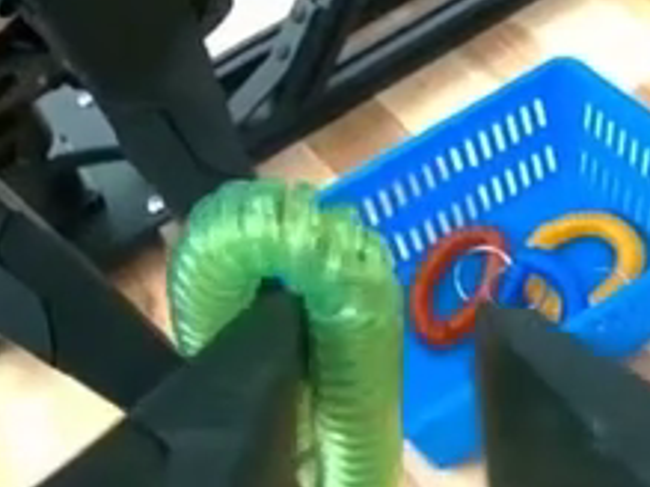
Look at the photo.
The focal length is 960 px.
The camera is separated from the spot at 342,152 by 48 cm.
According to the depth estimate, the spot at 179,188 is 13 cm from the camera.
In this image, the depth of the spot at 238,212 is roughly 12 cm.
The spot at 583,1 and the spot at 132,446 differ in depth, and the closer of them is the spot at 132,446.
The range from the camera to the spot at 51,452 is 41 cm.
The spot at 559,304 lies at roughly 38 cm from the camera.
